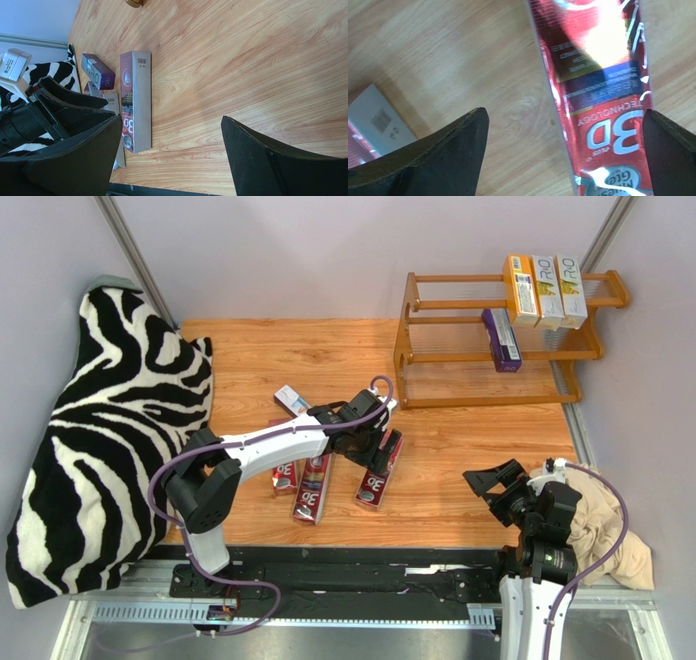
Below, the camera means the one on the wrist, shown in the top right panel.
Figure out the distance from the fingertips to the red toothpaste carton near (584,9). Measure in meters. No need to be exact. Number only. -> 0.05
